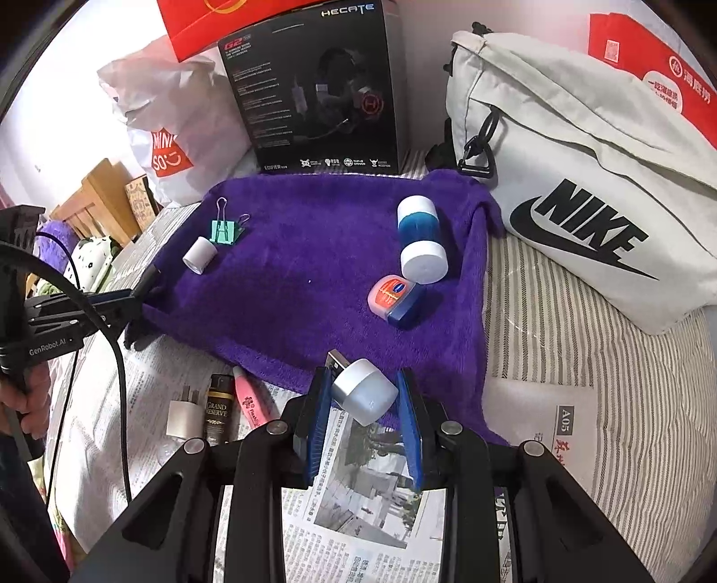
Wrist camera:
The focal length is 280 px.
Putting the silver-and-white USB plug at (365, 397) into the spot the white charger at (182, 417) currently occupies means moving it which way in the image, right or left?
Left.
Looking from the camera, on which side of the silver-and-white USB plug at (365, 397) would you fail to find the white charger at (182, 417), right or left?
Right.
